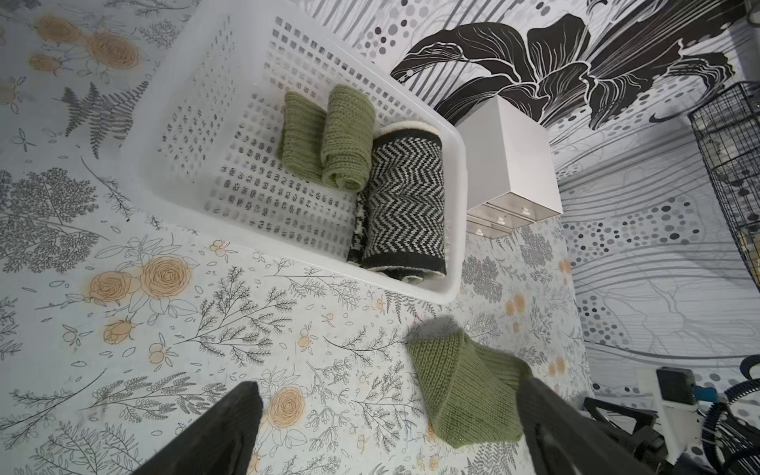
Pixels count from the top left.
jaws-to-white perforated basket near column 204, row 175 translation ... Left by 20.8 centimetres, up by 1.0 centimetres, forward by 24.5 centimetres
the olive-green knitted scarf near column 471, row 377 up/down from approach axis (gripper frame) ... Down by 30.0 centimetres
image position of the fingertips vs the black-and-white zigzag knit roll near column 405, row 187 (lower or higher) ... Lower
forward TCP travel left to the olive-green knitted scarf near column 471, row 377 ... 23.4 centimetres
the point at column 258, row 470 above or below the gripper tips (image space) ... Below
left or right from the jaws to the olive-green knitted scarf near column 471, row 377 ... Right
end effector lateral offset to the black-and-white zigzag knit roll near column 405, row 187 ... Right by 2.8 centimetres
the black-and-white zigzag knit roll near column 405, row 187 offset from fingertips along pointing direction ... 29.3 centimetres
